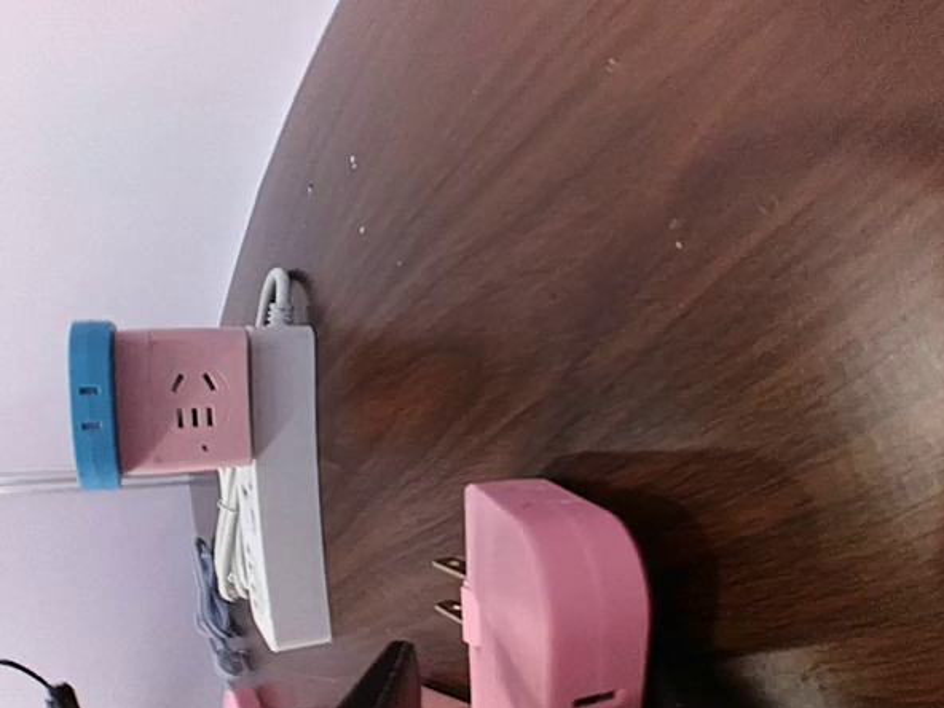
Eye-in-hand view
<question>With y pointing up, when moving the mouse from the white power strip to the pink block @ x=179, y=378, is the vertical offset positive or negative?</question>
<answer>Positive.</answer>
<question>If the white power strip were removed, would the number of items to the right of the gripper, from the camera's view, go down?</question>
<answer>No.</answer>
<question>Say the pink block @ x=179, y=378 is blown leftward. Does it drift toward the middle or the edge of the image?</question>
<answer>The edge.</answer>
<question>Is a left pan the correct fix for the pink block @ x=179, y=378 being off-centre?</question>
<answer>Yes.</answer>
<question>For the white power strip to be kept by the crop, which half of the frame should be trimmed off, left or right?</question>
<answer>Right.</answer>
